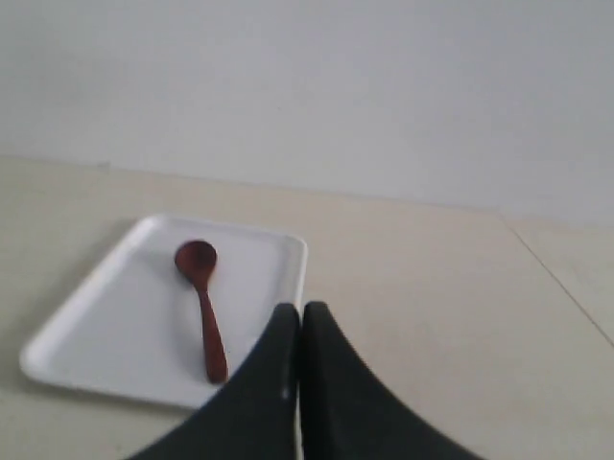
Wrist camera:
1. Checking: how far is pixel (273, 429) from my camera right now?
Pixel (273, 429) sits about 66mm away.
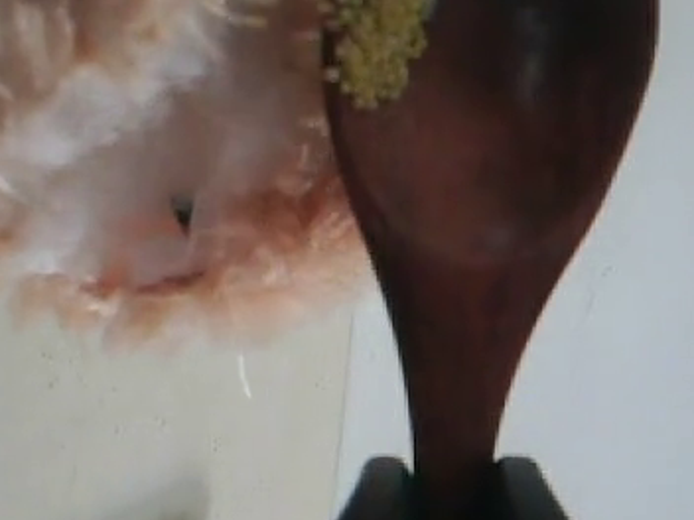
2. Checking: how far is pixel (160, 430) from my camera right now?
Pixel (160, 430) sits about 479mm away.
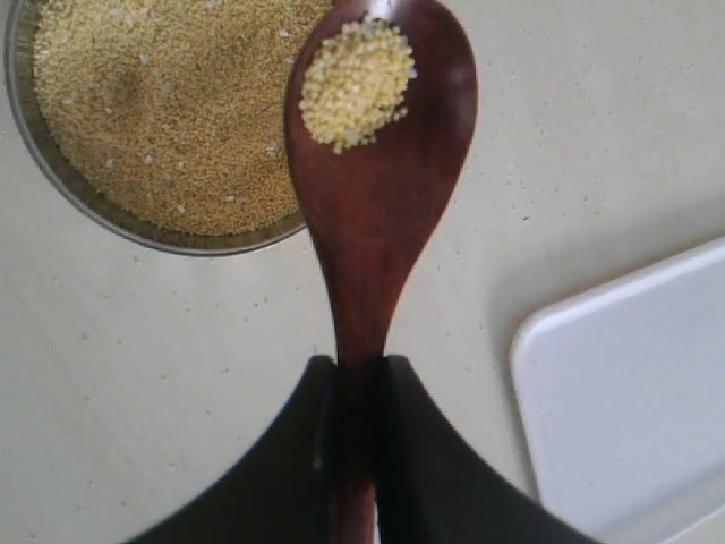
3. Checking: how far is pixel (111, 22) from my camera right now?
Pixel (111, 22) sits about 222mm away.
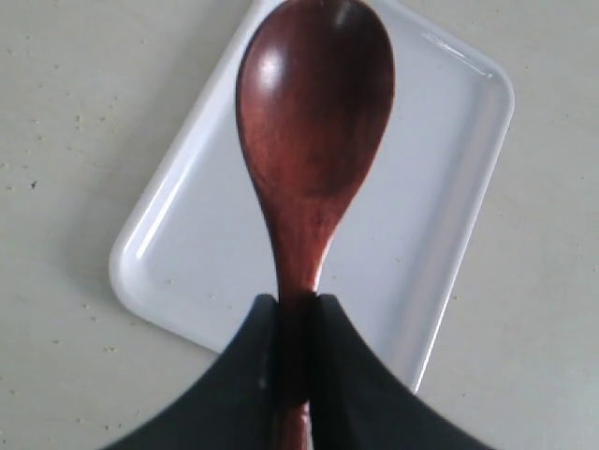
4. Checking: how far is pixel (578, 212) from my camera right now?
Pixel (578, 212) sits about 347mm away.
